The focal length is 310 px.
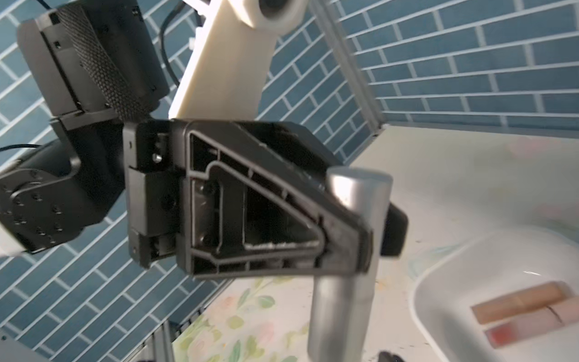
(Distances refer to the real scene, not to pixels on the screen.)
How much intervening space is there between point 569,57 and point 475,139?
169 mm

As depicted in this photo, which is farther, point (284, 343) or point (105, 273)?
point (105, 273)

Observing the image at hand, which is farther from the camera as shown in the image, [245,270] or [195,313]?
[195,313]

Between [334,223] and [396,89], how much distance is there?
2.369ft

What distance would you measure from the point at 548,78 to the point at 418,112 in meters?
0.26

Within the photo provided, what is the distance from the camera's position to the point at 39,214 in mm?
193

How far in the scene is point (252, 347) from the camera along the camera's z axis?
52.0 centimetres

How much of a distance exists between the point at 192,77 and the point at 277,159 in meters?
0.06

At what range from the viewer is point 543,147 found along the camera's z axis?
52.3 centimetres

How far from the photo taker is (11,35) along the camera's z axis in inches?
19.23

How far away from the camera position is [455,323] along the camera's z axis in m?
0.39

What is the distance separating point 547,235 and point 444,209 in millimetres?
170

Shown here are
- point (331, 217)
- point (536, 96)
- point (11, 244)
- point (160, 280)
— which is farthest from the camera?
point (160, 280)

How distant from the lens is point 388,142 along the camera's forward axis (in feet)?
2.52

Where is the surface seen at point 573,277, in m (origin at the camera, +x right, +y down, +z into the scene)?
(0.306, 0.098, 0.365)

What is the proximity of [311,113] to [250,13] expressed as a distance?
663 millimetres

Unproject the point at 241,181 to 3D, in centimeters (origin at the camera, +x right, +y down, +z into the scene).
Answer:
(-2.0, 0.1, 12.4)

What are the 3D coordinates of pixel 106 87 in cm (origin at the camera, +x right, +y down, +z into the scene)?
(-10.3, -4.9, 16.5)

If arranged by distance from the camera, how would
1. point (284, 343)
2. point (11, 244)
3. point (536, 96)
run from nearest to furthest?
point (11, 244)
point (284, 343)
point (536, 96)

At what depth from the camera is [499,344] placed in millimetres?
347

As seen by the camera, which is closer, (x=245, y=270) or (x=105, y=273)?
(x=245, y=270)

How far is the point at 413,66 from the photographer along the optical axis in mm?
678

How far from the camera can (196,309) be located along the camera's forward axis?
2.398ft
